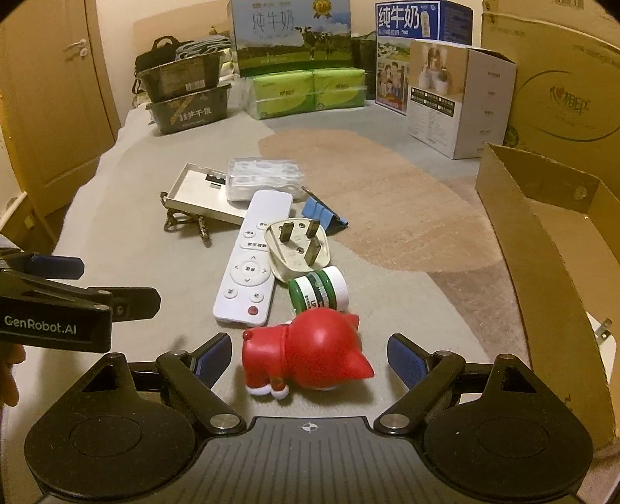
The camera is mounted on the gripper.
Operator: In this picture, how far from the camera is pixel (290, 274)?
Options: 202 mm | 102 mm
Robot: 202 mm
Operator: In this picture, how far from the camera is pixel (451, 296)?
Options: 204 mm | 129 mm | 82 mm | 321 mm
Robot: 204 mm
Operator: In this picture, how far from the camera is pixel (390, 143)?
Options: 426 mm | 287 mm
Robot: 426 mm
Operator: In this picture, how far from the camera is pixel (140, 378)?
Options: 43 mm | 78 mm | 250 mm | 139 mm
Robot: 78 mm
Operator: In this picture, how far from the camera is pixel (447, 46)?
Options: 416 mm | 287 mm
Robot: 287 mm
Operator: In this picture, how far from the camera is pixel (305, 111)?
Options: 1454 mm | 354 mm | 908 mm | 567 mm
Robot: 567 mm
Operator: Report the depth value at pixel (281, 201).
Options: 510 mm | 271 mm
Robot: 271 mm
